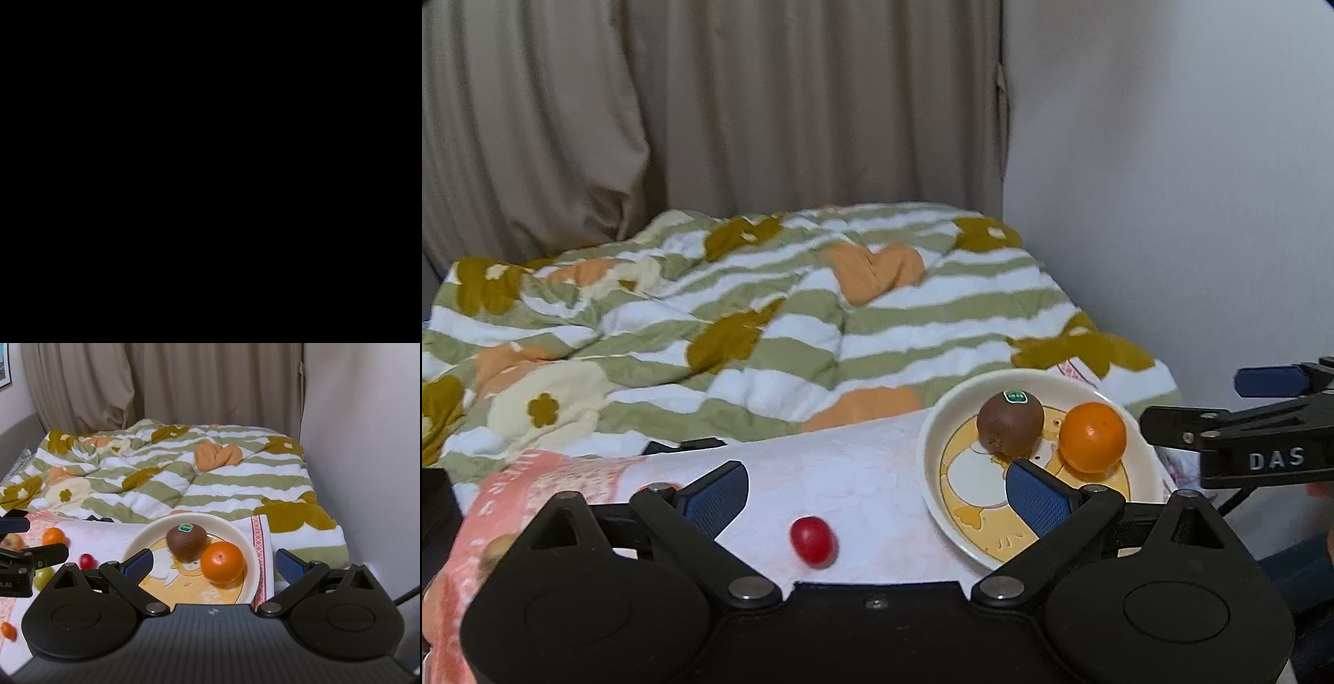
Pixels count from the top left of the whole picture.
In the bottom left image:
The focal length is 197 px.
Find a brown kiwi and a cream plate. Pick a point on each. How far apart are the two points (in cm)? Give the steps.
Brown kiwi: at (187, 541), depth ≈ 27.6 cm
Cream plate: at (252, 550), depth ≈ 26.7 cm
Difference in the image plane ≈ 9.3 cm
Depth difference = 27.6 − 26.7 = 0.9 cm
Total distance = √(difference in the image plane² + depth difference²) = √(9.3² + 0.9²) = 9.3 cm
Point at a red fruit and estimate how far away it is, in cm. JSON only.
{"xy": [87, 561], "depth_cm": 27.0}
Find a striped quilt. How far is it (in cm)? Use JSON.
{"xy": [171, 474], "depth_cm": 71.9}
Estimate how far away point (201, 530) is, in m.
0.29
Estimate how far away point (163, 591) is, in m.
0.25
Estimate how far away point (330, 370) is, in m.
0.61
